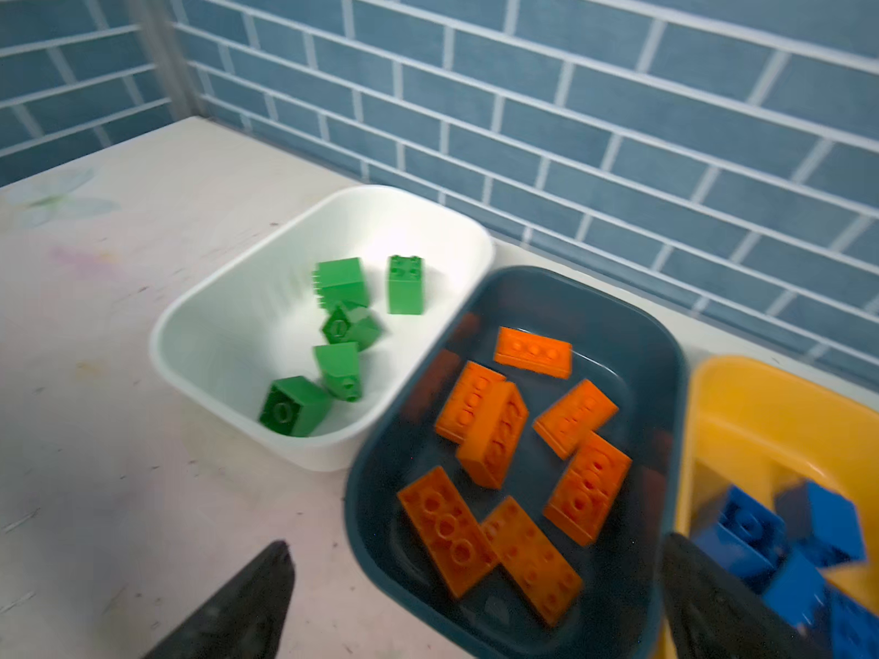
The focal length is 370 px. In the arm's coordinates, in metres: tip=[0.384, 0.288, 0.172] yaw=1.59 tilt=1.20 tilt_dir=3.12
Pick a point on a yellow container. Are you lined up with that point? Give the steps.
Yellow container: pixel (772, 431)
Where the gripper would land if it went straight down: (449, 616)
Error right in the picture: about 0.262 m
Error up in the picture: about 0.124 m
Picture right, in the arm's axes = (cos(yaw), sin(yaw)) = (cos(1.59), sin(1.59)) = (-0.019, 1.000)
Picture up, in the arm's axes = (-sin(yaw), cos(yaw)) = (-1.000, -0.019)
Move = error right * picture right + error up * picture up = 0.262 * (-0.019, 1.000) + 0.124 * (-1.000, -0.019) = (-0.129, 0.260) m
New position = tip + move = (0.384, 0.288) + (-0.129, 0.260) = (0.255, 0.548) m
Length of the move = sqrt((-0.129)^2 + 0.260^2) = 0.290 m
Lined up (within 0.02 m)? 0.290 >= 0.02, so no
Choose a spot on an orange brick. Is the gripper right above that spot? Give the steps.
Orange brick: pixel (460, 550)
Where the gripper would land if it went straight down: (449, 616)
Error right in the picture: about 0.009 m
Error up in the picture: about 0.037 m
Picture right, in the arm's axes = (cos(yaw), sin(yaw)) = (cos(1.59), sin(1.59)) = (-0.019, 1.000)
Picture up, in the arm's axes = (-sin(yaw), cos(yaw)) = (-1.000, -0.019)
Move = error right * picture right + error up * picture up = 0.009 * (-0.019, 1.000) + 0.037 * (-1.000, -0.019) = (-0.037, 0.008) m
New position = tip + move = (0.384, 0.288) + (-0.037, 0.008) = (0.347, 0.296) m
Length of the move = sqrt((-0.037)^2 + 0.008^2) = 0.038 m
Lined up (within 0.02 m)? 0.038 >= 0.02, so no
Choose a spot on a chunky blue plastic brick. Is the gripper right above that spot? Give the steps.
Chunky blue plastic brick: pixel (823, 531)
Where the gripper would land if it went straight down: (449, 616)
Error right in the picture: about 0.243 m
Error up in the picture: about 0.047 m
Picture right, in the arm's axes = (cos(yaw), sin(yaw)) = (cos(1.59), sin(1.59)) = (-0.019, 1.000)
Picture up, in the arm's axes = (-sin(yaw), cos(yaw)) = (-1.000, -0.019)
Move = error right * picture right + error up * picture up = 0.243 * (-0.019, 1.000) + 0.047 * (-1.000, -0.019) = (-0.052, 0.242) m
New position = tip + move = (0.384, 0.288) + (-0.052, 0.242) = (0.332, 0.530) m
Length of the move = sqrt((-0.052)^2 + 0.242^2) = 0.248 m
Lined up (within 0.02 m)? 0.248 >= 0.02, so no
